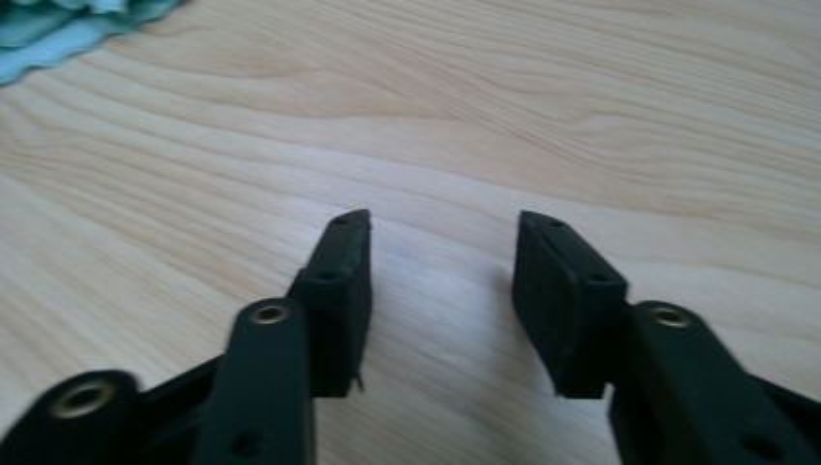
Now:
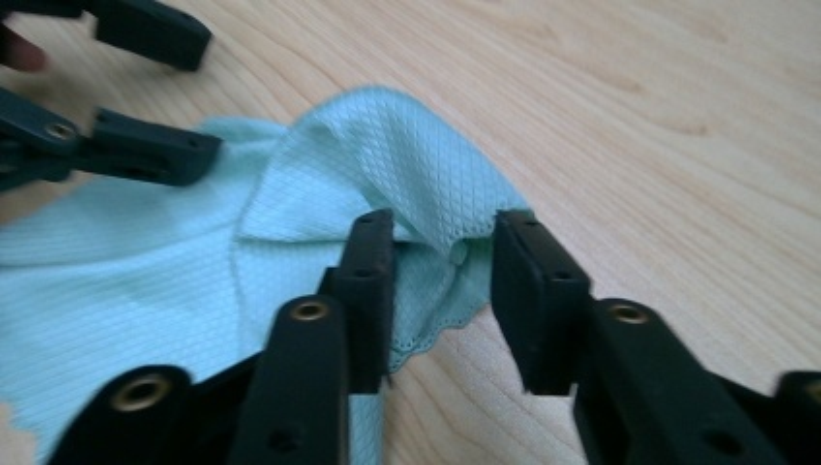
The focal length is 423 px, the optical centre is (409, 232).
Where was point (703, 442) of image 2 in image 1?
on the gripper
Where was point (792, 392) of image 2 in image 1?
on the gripper
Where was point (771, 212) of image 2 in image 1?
out of view
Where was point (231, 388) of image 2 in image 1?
on the gripper
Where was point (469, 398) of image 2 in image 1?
[60, 104]
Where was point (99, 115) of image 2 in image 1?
moved
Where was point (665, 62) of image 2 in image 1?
out of view
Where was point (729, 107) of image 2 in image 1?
out of view
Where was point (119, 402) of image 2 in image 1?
on the gripper
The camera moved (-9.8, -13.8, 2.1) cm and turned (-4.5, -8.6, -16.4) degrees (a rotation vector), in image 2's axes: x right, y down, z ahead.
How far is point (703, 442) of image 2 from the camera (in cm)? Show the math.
Same point in image 1: it moves with the camera, so can't triangulate
Estimated depth ≈ 4.7 cm
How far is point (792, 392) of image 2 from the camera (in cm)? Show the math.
Same point in image 1: it moves with the camera, so can't triangulate
Estimated depth ≈ 5.7 cm
